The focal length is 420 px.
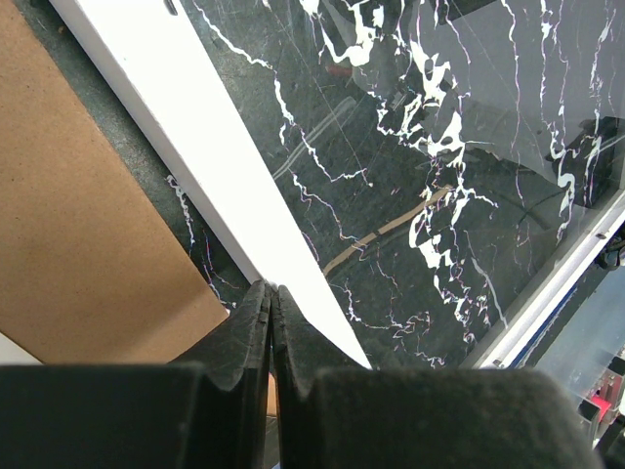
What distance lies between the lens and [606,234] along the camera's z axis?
38.7cm

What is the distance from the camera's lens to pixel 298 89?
15.5 cm

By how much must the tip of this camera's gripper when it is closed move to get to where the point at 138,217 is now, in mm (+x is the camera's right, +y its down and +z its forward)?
(-40, -25, -18)

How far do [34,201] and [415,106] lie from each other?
16.1 cm

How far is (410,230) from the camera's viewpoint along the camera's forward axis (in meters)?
0.235

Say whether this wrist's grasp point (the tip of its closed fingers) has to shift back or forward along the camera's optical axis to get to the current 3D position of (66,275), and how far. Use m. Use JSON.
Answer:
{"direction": "back", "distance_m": 0.027}

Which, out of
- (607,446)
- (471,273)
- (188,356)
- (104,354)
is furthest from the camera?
(607,446)

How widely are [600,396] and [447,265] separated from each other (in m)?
0.829

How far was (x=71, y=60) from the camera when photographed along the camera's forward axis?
0.105m

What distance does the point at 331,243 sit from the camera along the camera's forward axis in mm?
198

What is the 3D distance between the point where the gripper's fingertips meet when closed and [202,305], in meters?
0.030

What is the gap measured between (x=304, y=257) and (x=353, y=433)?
0.429ft

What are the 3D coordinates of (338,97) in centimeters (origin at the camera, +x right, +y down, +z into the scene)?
(1.0, -5.4, 16.9)

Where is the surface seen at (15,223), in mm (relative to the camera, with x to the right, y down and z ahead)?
(-81, -3, 107)

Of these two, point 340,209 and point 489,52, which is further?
point 489,52

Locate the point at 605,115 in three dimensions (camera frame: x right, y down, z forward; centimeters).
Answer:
(23.2, -9.4, 35.2)

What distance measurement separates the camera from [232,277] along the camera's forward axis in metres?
0.167

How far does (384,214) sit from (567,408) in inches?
7.24

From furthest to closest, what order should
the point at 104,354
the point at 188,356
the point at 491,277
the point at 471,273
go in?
the point at 491,277 → the point at 471,273 → the point at 104,354 → the point at 188,356

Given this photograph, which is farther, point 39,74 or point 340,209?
point 340,209

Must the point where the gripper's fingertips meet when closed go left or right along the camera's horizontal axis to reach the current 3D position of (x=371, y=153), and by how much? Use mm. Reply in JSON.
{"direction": "right", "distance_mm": 41}

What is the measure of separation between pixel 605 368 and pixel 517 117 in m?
0.768

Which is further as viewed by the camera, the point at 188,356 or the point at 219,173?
the point at 219,173

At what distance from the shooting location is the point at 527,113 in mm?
271

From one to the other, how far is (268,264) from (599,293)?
559mm

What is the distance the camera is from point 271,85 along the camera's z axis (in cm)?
14.7

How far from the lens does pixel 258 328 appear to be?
0.098 metres
